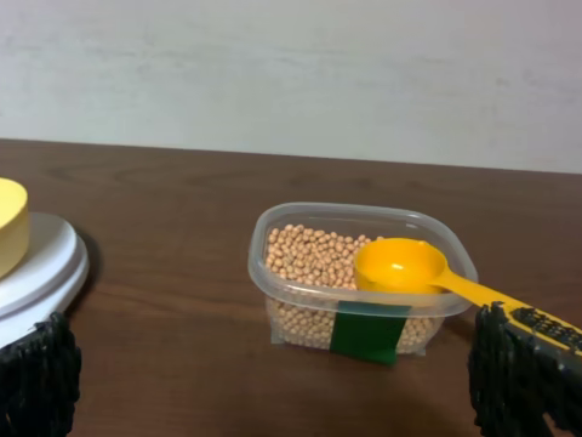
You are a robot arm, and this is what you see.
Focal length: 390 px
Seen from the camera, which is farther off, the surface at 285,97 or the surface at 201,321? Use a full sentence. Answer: Between the surface at 285,97 and the surface at 201,321, the greater distance from the camera belongs to the surface at 285,97.
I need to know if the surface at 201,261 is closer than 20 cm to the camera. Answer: no
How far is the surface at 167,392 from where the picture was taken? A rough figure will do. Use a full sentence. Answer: Seen from the camera, the surface at 167,392 lies at a depth of 26 cm.
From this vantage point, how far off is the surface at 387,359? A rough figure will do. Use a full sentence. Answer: Measured from the camera, the surface at 387,359 is 30 cm away.
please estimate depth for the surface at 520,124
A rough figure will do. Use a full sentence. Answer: The camera is separated from the surface at 520,124 by 61 cm.
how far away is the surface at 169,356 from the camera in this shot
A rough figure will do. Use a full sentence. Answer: The distance from the camera to the surface at 169,356 is 29 cm.
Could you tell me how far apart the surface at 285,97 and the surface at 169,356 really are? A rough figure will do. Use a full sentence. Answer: Between the surface at 285,97 and the surface at 169,356, the distance is 41 cm.
